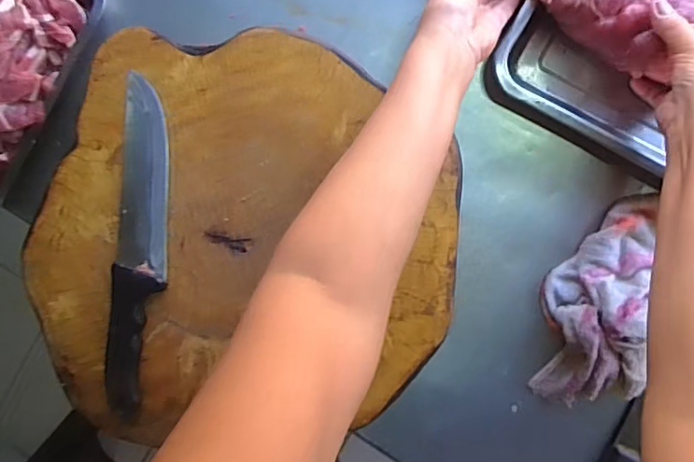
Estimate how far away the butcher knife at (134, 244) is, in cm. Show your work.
Edges: (153, 86), (129, 420)
Actual size parallel to the image plane ≈ 31.8 cm
Size in the image = sqrt((153 - 129)^2 + (420 - 86)^2) = 335 px
Focal length ≈ 520 px
Distance from the camera = focal length * actual size / size in the image = 520 * 31.8 / 335 = 49.4 cm
